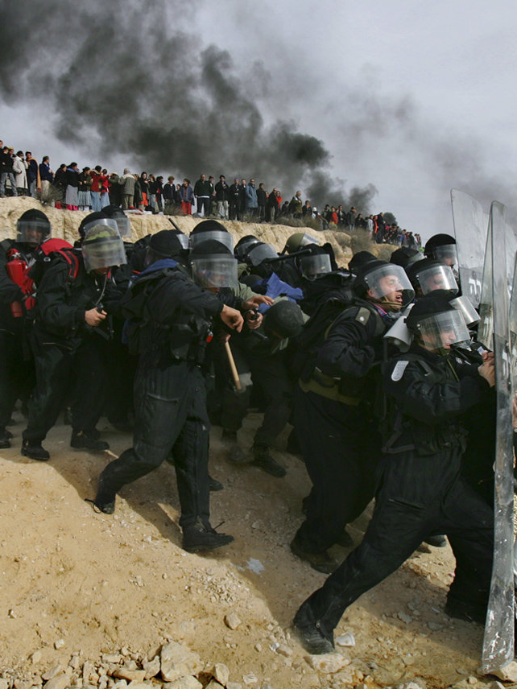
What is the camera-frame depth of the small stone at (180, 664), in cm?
301.6
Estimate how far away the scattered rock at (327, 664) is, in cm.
306.6
